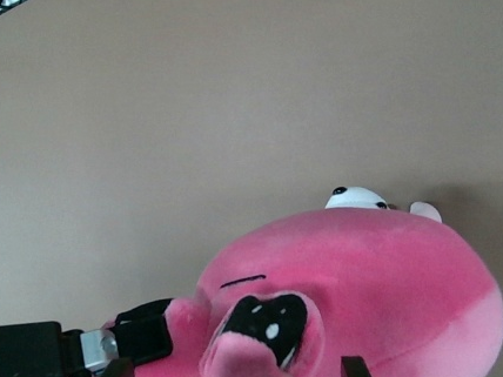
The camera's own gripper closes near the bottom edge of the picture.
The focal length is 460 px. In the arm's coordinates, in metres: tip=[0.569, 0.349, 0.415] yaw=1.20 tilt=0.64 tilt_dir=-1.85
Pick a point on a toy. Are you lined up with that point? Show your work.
Toy: at (356, 276)
Spot straight below the gripper: (266, 353)
Error right in the image ≈ 0.015 m
Error up in the image ≈ 0.020 m
Image right, in the arm's axes = (cos(yaw), sin(yaw)) = (cos(1.20), sin(1.20)) = (0.362, 0.932)
Image up, in the arm's axes = (-sin(yaw), cos(yaw)) = (-0.932, 0.362)
Move = error right × image right + error up × image up = 0.015 × (0.362, 0.932) + 0.020 × (-0.932, 0.362) = (-0.013, 0.021) m
New position = tip + move = (0.569, 0.349) + (-0.013, 0.021) = (0.556, 0.370) m
Length of the move = √((-0.013)² + 0.021²) = 0.025 m
Lined up (within 0.02 m)? 0.025 ≥ 0.02, so no
